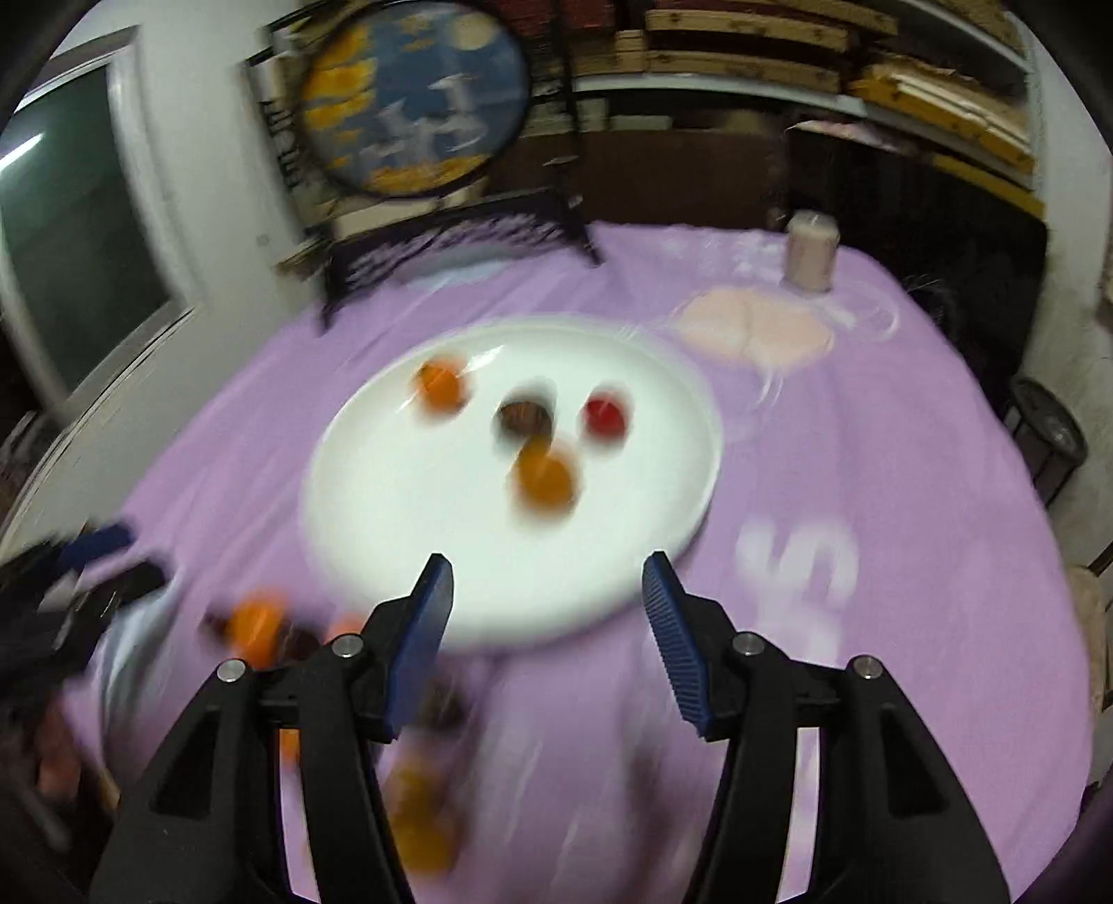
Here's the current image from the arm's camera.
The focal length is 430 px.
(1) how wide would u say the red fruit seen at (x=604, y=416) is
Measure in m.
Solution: 0.025
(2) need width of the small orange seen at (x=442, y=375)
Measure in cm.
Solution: 3.3
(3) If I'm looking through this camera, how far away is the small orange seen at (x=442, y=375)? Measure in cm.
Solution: 29.2
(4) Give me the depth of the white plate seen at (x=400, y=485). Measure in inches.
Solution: 10.5
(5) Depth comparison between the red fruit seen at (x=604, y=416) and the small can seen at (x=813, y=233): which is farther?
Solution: small can
